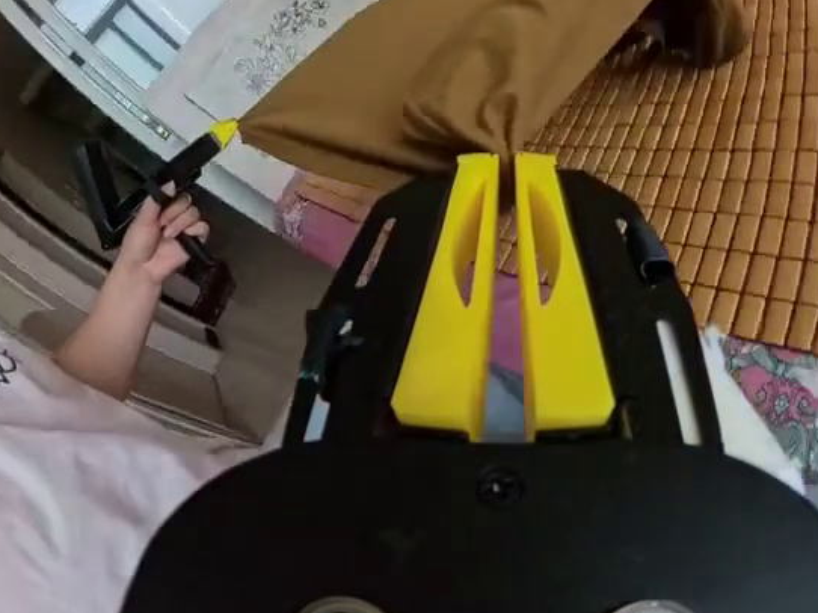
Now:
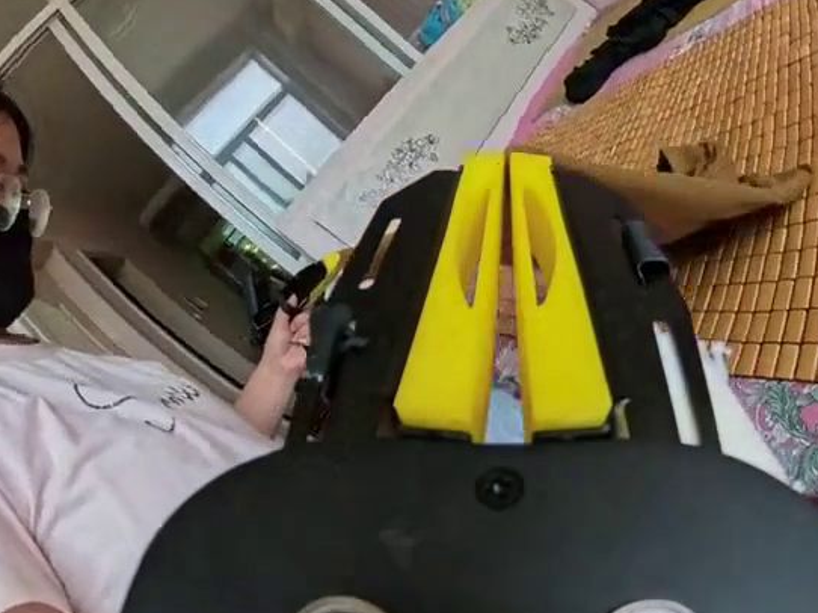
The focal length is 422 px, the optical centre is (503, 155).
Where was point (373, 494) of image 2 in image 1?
on the gripper
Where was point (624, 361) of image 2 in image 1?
on the gripper
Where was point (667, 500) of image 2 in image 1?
on the gripper
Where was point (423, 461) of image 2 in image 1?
on the gripper
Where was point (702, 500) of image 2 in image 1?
on the gripper
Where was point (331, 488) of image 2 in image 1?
on the gripper
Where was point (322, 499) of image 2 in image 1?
on the gripper
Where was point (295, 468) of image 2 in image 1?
on the gripper
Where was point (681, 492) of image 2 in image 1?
on the gripper
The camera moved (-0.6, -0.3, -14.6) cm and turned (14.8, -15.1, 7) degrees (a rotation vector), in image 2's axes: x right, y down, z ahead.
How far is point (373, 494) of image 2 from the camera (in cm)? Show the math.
Match in image 1: it moves with the camera, so can't triangulate
Depth by eye ≈ 4.2 cm
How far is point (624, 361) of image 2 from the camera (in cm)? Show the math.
Match in image 1: it moves with the camera, so can't triangulate
Depth by eye ≈ 6.4 cm
